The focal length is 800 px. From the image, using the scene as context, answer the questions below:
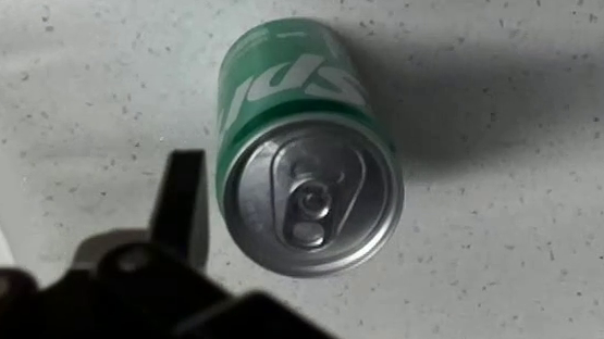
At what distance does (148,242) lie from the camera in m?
0.121

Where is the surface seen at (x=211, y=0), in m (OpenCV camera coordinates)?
(-0.037, -0.068, 0.316)

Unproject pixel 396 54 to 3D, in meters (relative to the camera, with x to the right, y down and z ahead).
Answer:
(0.040, -0.049, 0.334)

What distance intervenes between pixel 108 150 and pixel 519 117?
179 millimetres

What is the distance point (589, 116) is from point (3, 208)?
24.6cm

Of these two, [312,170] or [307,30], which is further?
[307,30]

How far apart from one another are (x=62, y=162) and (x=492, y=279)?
20.6 cm

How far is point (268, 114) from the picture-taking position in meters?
0.233

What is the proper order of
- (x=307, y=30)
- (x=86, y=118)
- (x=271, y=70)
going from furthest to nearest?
(x=86, y=118) > (x=307, y=30) > (x=271, y=70)

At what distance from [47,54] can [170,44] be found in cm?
5.0

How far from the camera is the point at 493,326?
40.1 cm

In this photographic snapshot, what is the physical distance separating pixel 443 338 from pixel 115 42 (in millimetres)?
213

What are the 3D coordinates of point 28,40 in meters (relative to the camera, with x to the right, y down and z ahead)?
(-0.110, -0.052, 0.315)

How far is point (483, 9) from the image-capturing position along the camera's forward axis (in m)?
0.330

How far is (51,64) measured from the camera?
0.320m

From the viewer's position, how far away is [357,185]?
9.42 inches

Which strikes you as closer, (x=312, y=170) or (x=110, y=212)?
(x=312, y=170)

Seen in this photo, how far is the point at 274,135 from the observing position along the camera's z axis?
0.230m

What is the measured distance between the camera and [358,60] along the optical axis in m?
0.333

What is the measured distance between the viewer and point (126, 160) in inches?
13.47

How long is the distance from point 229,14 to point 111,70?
0.177ft

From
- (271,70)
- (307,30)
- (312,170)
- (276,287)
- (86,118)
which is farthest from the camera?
(276,287)

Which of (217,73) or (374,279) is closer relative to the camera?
(217,73)
